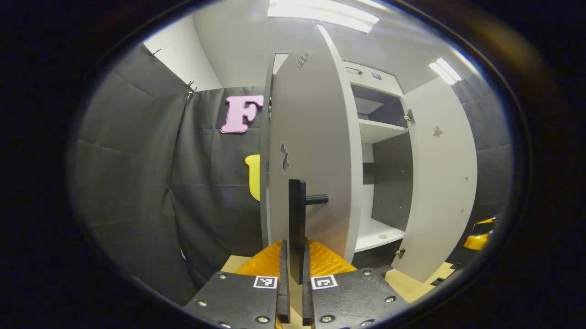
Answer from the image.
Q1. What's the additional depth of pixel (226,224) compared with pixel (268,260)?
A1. 45.8 cm

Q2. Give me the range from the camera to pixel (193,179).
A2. 54.2 cm

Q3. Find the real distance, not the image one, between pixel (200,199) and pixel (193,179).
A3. 10.7 cm

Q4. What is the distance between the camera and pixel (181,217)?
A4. 51.4 cm

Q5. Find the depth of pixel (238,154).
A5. 56.8 cm

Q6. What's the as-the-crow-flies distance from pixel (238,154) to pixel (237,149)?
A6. 2.6 cm

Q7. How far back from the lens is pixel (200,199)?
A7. 54.5 cm

